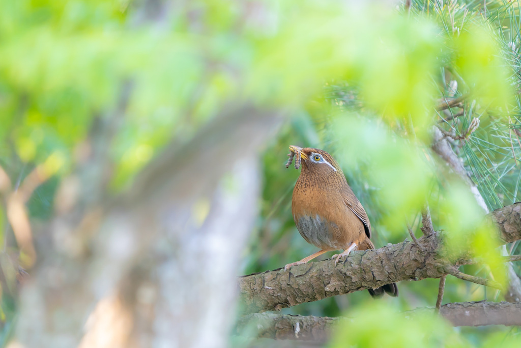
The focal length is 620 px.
Estimate the brown bird located at (328, 210)'s real width, not how big it looks in the image. 7.5 cm.
